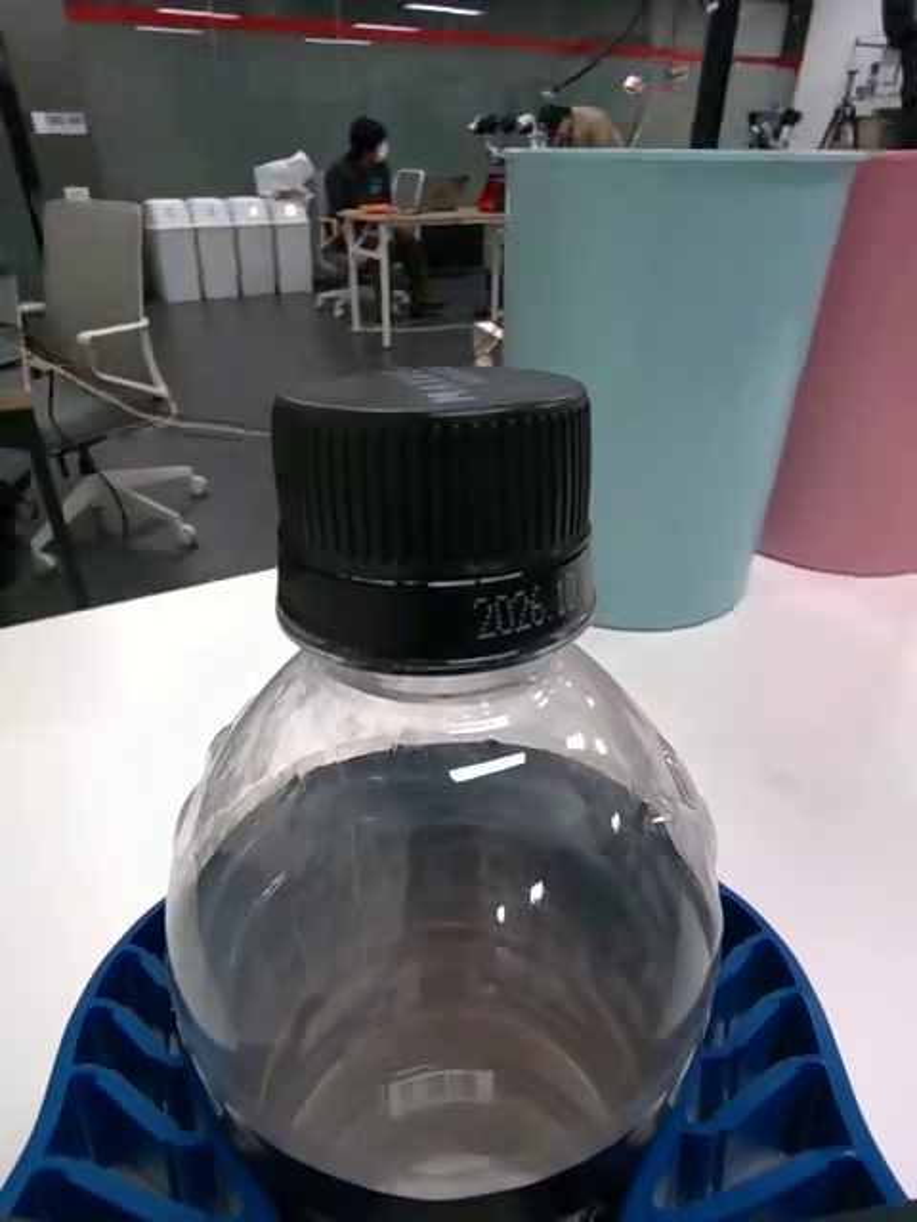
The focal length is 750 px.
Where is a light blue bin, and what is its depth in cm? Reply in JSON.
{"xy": [688, 316], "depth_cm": 31.3}
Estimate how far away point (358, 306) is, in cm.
492.8
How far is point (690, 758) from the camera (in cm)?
31.6
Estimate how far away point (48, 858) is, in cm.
27.0
